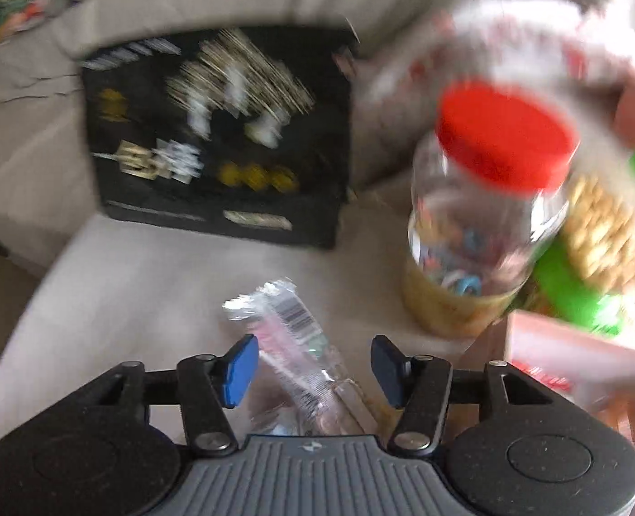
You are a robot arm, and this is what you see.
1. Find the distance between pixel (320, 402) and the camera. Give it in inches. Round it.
6 in
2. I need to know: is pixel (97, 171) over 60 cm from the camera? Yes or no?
no
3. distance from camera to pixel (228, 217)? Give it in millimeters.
252 mm
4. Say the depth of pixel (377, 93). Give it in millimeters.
278 mm
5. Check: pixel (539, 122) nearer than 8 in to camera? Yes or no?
yes
